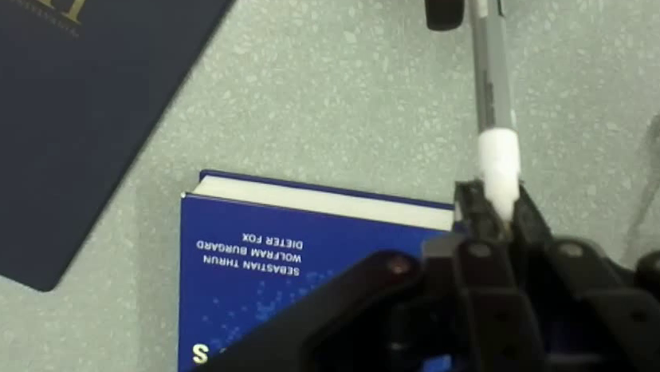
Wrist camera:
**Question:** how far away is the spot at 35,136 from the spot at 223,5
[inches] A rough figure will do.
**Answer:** 6 inches

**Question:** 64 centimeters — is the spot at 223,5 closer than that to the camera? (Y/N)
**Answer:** Y

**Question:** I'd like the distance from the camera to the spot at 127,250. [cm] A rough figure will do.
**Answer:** 43 centimeters

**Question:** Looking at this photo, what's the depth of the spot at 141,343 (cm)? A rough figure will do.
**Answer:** 47 centimeters

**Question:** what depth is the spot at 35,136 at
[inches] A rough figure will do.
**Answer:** 15 inches

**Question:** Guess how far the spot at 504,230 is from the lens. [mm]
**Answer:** 148 millimeters

